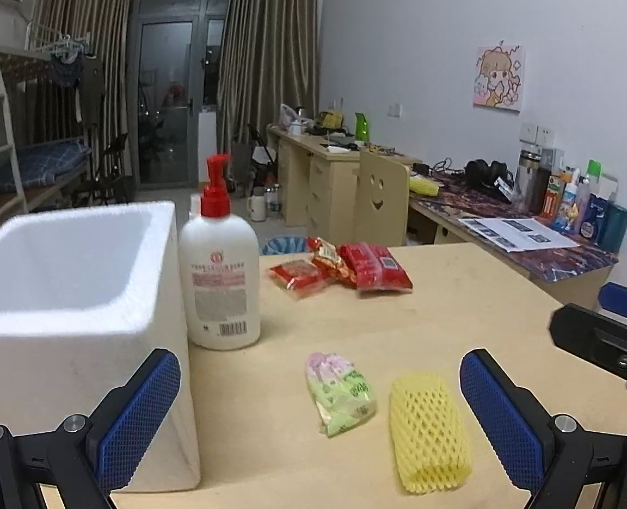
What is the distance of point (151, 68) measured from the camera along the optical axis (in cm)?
294.3

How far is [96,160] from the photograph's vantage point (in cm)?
292.8

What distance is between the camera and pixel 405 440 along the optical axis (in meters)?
0.220

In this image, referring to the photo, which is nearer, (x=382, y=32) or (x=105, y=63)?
(x=382, y=32)

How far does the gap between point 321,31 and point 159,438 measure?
3.943m

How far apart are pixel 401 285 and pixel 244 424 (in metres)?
0.295

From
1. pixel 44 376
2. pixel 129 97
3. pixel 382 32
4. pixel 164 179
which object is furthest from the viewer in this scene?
pixel 164 179

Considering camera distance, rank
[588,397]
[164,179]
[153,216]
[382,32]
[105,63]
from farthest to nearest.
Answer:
1. [164,179]
2. [105,63]
3. [382,32]
4. [588,397]
5. [153,216]

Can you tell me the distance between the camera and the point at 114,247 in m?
0.256

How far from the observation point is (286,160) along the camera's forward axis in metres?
2.596

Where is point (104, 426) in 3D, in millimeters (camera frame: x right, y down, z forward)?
(-53, 43, 64)

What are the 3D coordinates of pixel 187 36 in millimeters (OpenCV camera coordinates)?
(-1388, -2385, 2913)

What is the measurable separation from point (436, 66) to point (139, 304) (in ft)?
6.337

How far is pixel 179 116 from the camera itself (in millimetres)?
3277

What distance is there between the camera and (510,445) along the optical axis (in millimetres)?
68

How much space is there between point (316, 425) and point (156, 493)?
149 mm

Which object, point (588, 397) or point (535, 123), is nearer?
point (588, 397)

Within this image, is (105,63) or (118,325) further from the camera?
(105,63)

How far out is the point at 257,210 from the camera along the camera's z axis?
2772mm

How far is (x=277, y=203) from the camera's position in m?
2.858

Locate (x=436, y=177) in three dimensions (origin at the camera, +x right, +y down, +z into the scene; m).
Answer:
(0.521, -0.328, 1.327)

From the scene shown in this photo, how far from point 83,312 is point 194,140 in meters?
3.732

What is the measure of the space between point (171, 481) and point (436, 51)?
201.7cm
